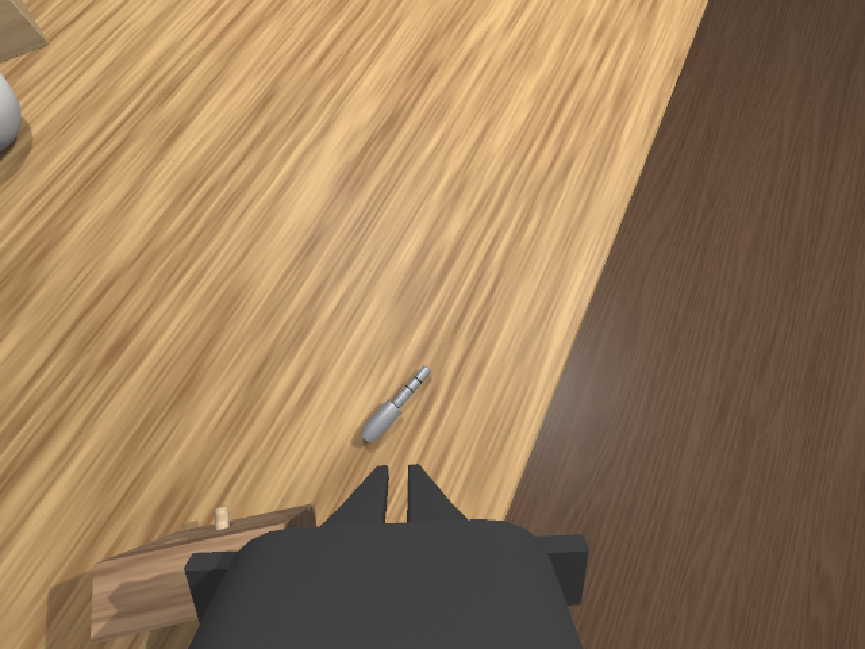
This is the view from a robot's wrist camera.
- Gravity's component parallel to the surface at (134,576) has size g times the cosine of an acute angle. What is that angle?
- 90 degrees
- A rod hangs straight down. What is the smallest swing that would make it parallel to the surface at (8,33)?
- 0 degrees
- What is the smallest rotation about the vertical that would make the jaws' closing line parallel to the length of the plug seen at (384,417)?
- 47 degrees
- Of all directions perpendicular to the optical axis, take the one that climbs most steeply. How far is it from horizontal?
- 17 degrees
